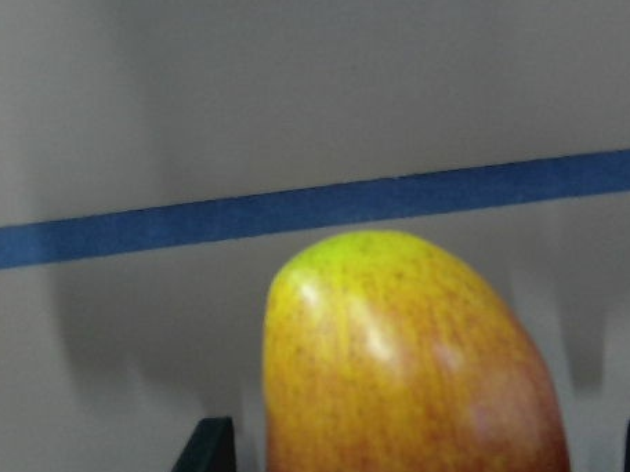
Q1. Where in the image can you see a mango?
A1. (415, 407)

